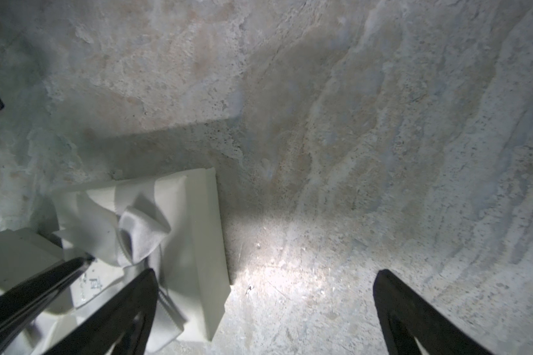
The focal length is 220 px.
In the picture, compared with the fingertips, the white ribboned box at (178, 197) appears higher.
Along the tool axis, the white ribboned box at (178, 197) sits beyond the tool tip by 17 mm.
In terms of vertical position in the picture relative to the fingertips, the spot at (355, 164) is further up.
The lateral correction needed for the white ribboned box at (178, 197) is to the left.
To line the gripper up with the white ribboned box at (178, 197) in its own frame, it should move 38 mm to the left and 30 mm up.
